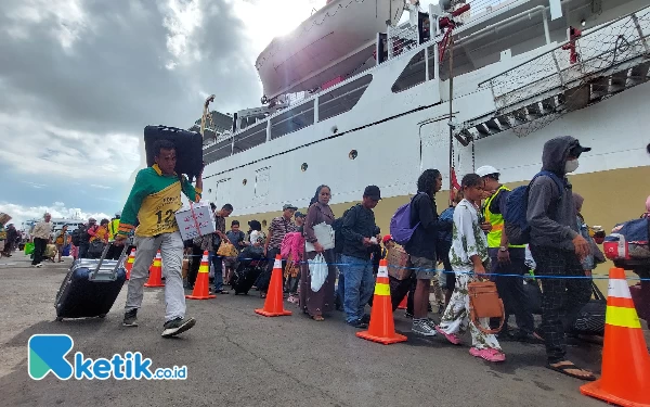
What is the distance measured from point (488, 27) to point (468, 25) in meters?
0.51

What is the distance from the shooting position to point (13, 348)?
8.28 feet

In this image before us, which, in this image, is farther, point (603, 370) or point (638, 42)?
point (638, 42)

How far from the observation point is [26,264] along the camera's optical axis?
1148 centimetres

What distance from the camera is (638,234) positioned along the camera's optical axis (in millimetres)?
3395

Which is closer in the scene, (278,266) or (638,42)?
(278,266)

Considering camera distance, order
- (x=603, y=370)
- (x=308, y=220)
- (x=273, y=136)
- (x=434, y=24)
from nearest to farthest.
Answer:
(x=603, y=370) < (x=308, y=220) < (x=434, y=24) < (x=273, y=136)

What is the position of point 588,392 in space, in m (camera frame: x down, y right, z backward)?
(1.19, 1.67, -2.17)

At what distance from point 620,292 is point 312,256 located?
10.4 ft

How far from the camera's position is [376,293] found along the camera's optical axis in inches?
142

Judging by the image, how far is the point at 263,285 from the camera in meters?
6.61

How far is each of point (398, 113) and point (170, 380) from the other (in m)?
9.84

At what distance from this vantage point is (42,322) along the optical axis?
335cm

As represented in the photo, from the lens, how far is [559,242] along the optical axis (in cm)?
268

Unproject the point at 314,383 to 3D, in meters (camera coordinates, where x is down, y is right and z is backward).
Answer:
(1.11, -0.06, -2.12)

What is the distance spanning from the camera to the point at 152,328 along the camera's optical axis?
334cm

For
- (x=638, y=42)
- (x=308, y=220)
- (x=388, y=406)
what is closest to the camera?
(x=388, y=406)

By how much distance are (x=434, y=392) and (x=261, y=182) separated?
573 inches

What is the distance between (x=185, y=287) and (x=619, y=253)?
23.7 ft

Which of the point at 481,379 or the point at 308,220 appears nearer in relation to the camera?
the point at 481,379

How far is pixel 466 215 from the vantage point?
3.20 m

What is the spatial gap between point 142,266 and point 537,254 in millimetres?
3670

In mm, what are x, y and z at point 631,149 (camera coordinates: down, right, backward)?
(-1057, 5970, -6695)
